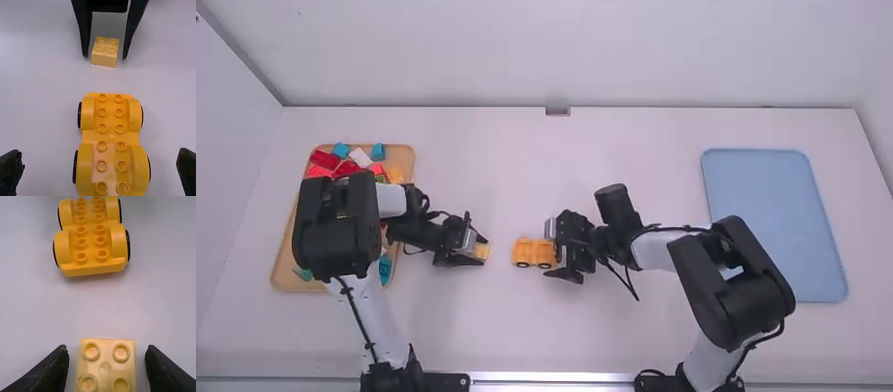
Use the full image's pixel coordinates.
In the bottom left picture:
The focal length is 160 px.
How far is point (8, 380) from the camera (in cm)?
10.4
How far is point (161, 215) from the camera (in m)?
0.181
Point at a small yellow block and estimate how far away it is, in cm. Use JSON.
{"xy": [106, 369], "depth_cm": 8.5}
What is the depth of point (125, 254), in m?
0.122
